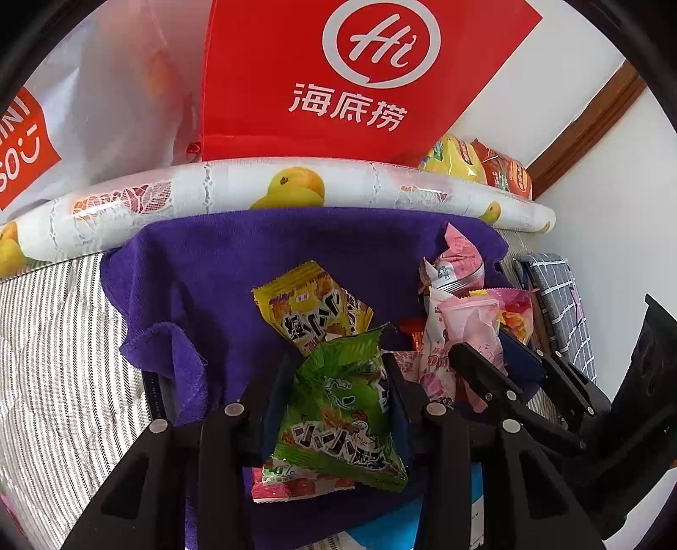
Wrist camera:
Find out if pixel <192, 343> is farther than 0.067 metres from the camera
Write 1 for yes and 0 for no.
1

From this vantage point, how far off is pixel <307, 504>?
The camera is 0.121 metres from pixel <307, 504>.

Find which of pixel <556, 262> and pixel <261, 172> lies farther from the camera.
Pixel <556, 262> is further away.

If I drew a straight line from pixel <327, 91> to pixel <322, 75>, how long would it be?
0.015 metres or so.

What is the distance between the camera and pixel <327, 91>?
Maybe 0.147 metres.

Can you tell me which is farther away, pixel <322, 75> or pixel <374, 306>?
Probably pixel <374, 306>.

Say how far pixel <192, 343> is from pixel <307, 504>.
They're about 0.120 metres apart.

